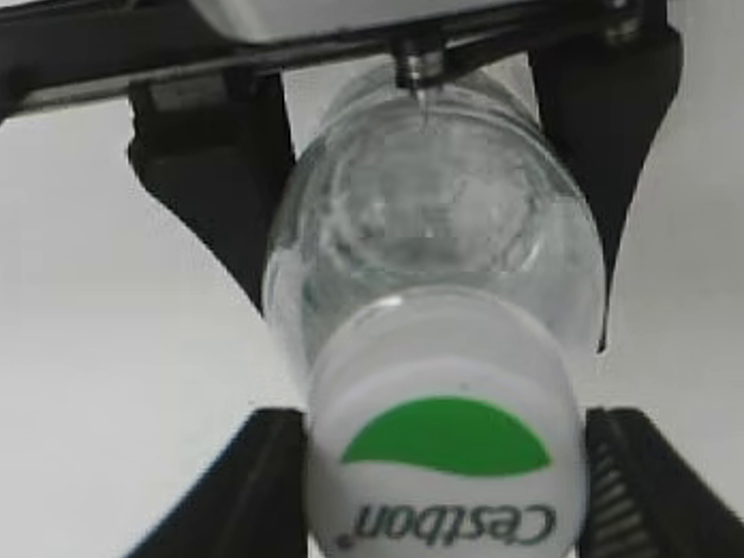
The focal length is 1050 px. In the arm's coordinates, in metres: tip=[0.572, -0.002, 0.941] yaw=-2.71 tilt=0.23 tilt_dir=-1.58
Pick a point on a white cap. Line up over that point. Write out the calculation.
White cap: at (443, 490)
Where the gripper would land: (448, 487)
Gap right in the image ≈ -0.002 m
Gap up in the image ≈ 0.005 m
Image right, in the arm's axes = (cos(yaw), sin(yaw)) = (cos(-2.71), sin(-2.71)) = (-0.908, -0.418)
Image up, in the arm's axes = (-sin(yaw), cos(yaw)) = (0.418, -0.908)
Move = gap right · image right + gap up · image up = -0.002 · (-0.908, -0.418) + 0.005 · (0.418, -0.908) = (0.004, -0.004) m
New position = tip + move = (0.572, -0.002) + (0.004, -0.004) = (0.576, -0.006) m
Length of the move = √(0.004² + (-0.004)²) = 0.006 m
Already lined up (within 0.02 m)? 0.006 < 0.02, so yes
